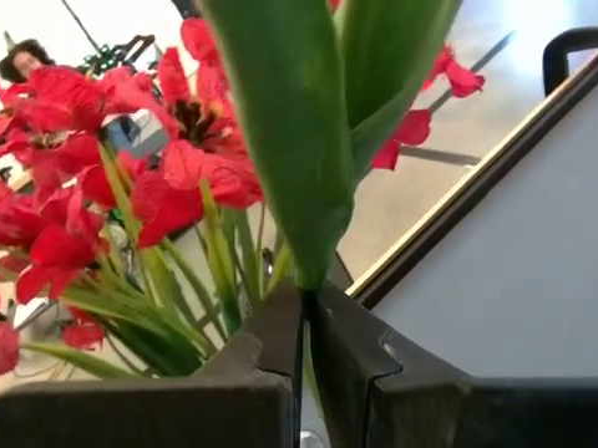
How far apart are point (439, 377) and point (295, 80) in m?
0.055

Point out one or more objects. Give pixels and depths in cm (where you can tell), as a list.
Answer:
- red blossoms (66,149)
- green-leaved flower (289,138): 8.0 cm

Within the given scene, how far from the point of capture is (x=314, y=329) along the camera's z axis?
0.091 m

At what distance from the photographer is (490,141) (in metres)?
1.842

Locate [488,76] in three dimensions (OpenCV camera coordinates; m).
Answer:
(1.017, -0.795, 2.249)

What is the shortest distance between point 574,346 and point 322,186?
34.2 centimetres

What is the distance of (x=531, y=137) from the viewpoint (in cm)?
52.0

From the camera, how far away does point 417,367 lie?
0.062m

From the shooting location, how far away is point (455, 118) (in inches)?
82.54

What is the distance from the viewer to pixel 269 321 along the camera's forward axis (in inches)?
3.06

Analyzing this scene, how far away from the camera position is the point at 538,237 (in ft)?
1.386

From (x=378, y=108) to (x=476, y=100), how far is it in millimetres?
2307

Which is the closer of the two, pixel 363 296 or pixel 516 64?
pixel 363 296

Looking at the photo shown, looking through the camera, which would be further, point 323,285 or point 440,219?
point 440,219

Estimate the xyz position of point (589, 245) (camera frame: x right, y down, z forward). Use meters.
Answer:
(0.268, 0.020, 0.392)

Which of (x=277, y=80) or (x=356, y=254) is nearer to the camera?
(x=277, y=80)

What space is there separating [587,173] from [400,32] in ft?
1.542

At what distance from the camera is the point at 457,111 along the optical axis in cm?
214.3
